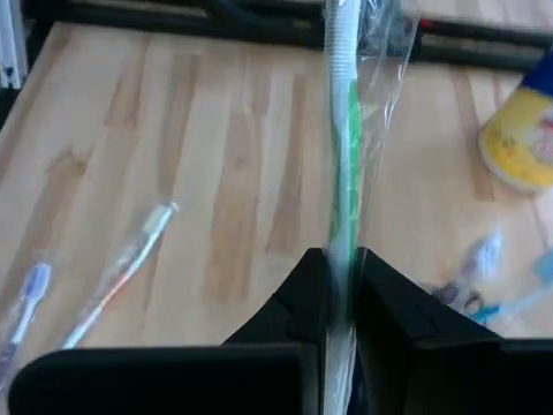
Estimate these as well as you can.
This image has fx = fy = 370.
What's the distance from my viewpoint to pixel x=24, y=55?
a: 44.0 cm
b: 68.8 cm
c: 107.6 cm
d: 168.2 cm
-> a
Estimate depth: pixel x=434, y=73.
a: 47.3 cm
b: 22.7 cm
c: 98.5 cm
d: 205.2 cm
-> a
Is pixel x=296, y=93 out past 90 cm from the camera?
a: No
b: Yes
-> a
